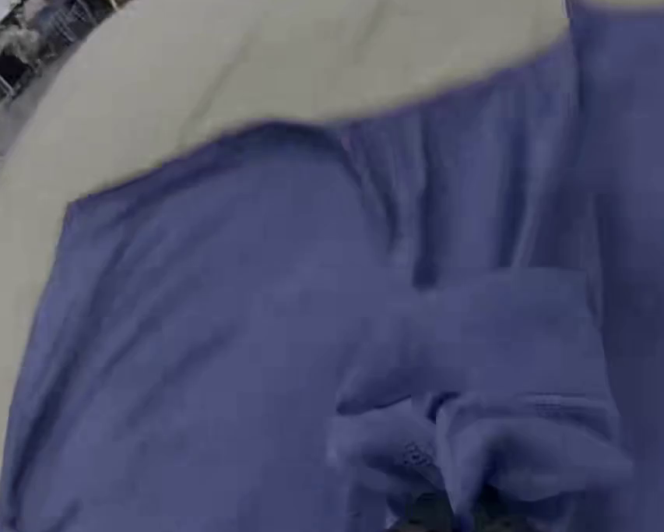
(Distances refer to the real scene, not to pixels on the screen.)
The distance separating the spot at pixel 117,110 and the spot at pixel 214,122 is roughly 29 centimetres.
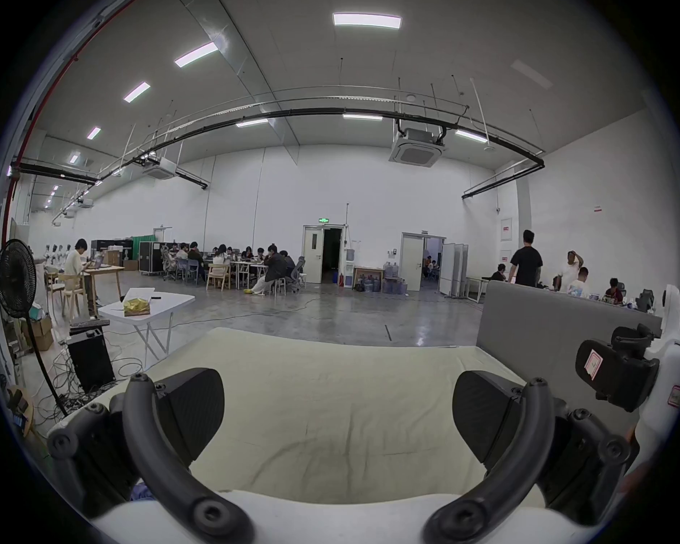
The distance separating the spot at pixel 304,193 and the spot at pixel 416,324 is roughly 599 centimetres.
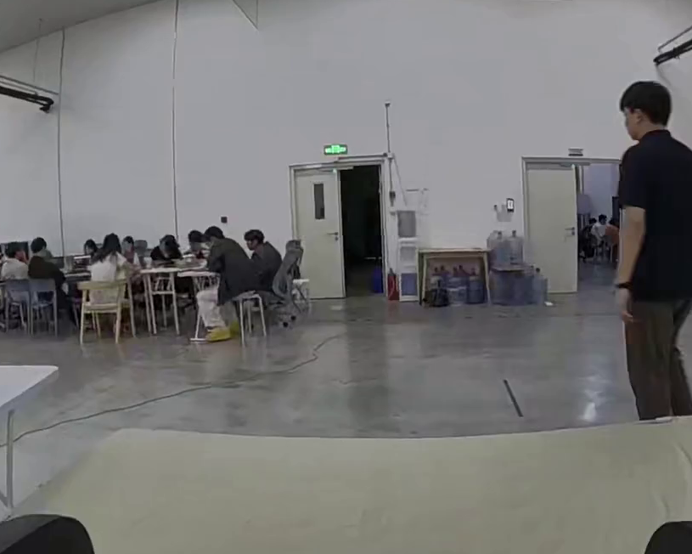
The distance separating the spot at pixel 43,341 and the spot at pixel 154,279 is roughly 162 centimetres.
